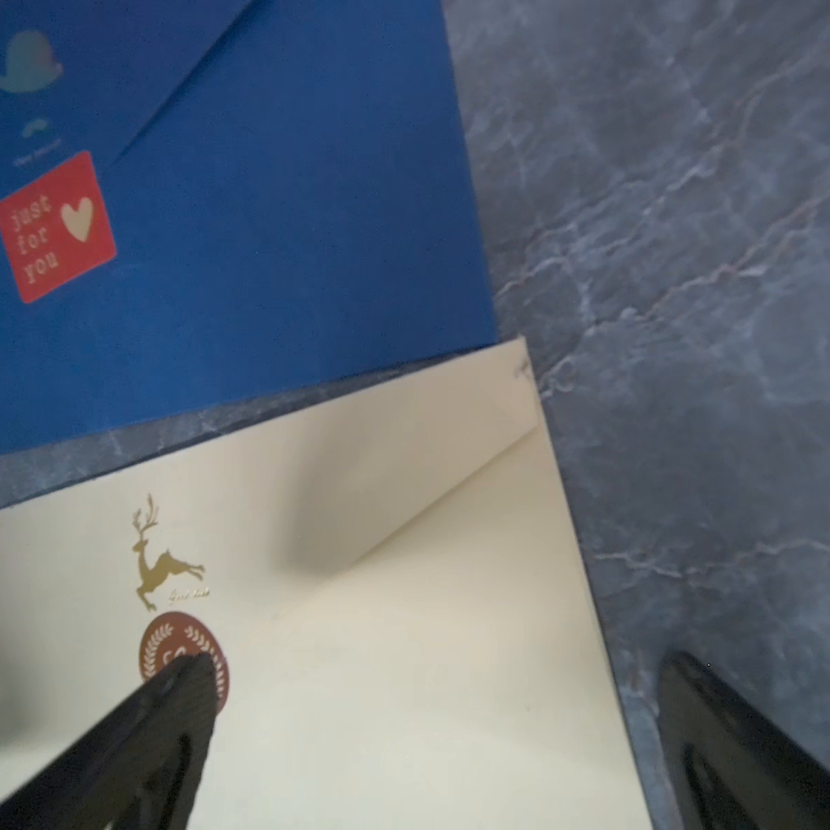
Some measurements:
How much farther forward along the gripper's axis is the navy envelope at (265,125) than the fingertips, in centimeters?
Ignoring sideways offset, the navy envelope at (265,125) is ahead of the fingertips along the gripper's axis by 6.1 cm.

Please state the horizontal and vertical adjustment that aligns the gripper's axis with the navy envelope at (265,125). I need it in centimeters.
The in-plane displacement from the gripper axis to the navy envelope at (265,125) amounts to 4.0 cm left and 9.5 cm up.

